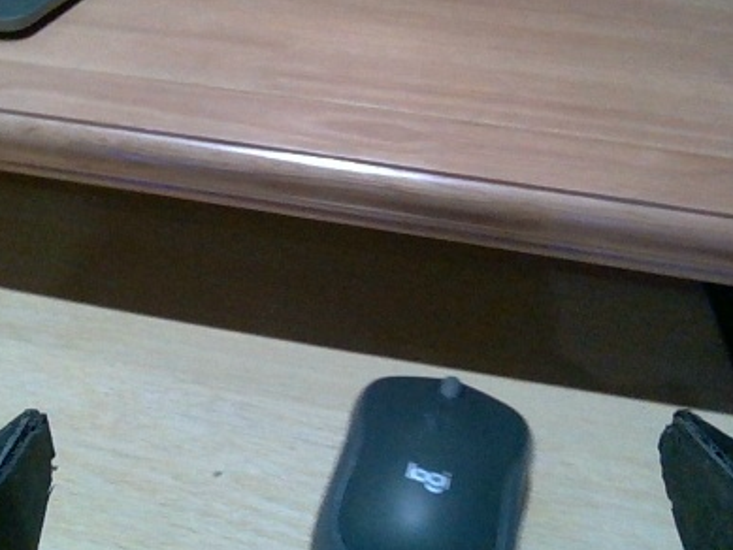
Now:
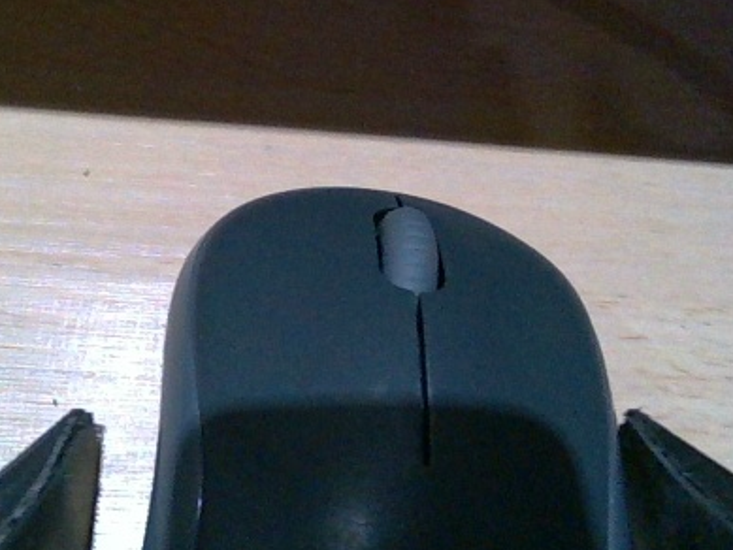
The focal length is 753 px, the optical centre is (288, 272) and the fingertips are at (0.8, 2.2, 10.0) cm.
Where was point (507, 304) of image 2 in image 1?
[484, 407]
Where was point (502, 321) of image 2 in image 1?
[481, 410]
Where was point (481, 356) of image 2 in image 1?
[470, 415]
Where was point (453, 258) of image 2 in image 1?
[460, 394]
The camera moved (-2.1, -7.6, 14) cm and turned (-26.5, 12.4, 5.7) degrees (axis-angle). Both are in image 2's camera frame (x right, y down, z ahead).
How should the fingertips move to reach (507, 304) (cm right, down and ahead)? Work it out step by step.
Same point in image 1: (484, 407)
Lens distortion: small
Without the rotation = (484, 407) rotated by (26.5, -12.4, -5.7) degrees = (312, 40)
Disparity in y = 40 - 304 = -264 px
Pixels from centre = 40 - 272 = -232 px
Depth = (focal length · move down - pixels from centre · move ahead) / disparity = (753 · (-7.6) - (-232) · 14) / (-264) = (-5722.8 - (-3248)) / (-264) = -2474.8 / (-264) = 9.4 cm
Right of the camera = (x - centre x) · depth / focal length = (507 - 288) · 9.4 / 753 = 2.7 cm
Down from the camera = (y - centre y) · depth / focal length = (304 - 272) · 9.4 / 753 = 0.4 cm
Offset = (right, down, depth) - fingertips = (2.7, 0.4, 9.4) - (0.8, 2.2, 10.0) = (1.9, -1.8, -0.6) cm
Would closing now pinch that exact spot? no
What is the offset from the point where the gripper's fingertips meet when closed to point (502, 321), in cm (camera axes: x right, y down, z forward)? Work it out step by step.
Same point in image 1: (481, 410)
Lens distortion: small
Without the rotation = (481, 410) rotated by (26.5, -12.4, -5.7) degrees = (309, 43)
Disparity in y = 43 - 321 = -278 px
Pixels from centre = 43 - 272 = -229 px
Depth = (focal length · move down - pixels from centre · move ahead) / disparity = (753 · (-7.6) - (-229) · 14) / (-278) = (-5722.8 - (-3206)) / (-278) = -2516.8 / (-278) = 9.1 cm
Right of the camera = (x - centre x) · depth / focal length = (502 - 288) · 9.1 / 753 = 2.6 cm
Down from the camera = (y - centre y) · depth / focal length = (321 - 272) · 9.1 / 753 = 0.6 cm
Offset = (right, down, depth) - fingertips = (2.6, 0.6, 9.1) - (0.8, 2.2, 10.0) = (1.8, -1.6, -0.9) cm
Would closing now pinch that exact spot? no
